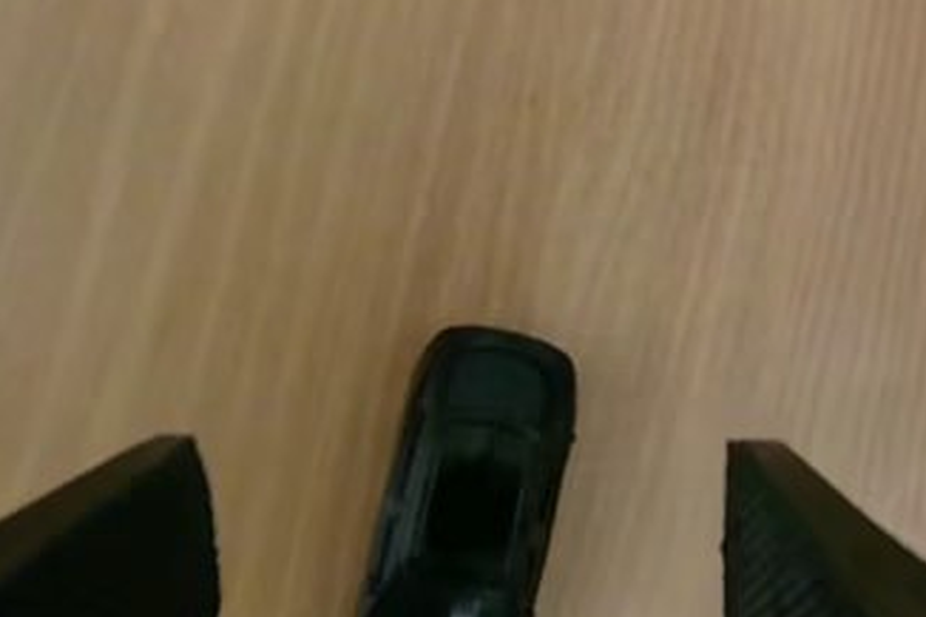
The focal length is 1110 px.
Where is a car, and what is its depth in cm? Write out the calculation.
Location: (458, 538)
Endpoints: (378, 525), (545, 563)
Size in the image = √((545 - 378)² + (563 - 525)²) = 171 px
Real size ≈ 2.7 cm
Distance = focal length × real size / size in the image = 1110 × 2.7 / 171 = 17.5 cm
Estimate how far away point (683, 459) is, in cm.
20.0
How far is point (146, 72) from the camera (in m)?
0.196
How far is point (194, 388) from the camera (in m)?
0.188
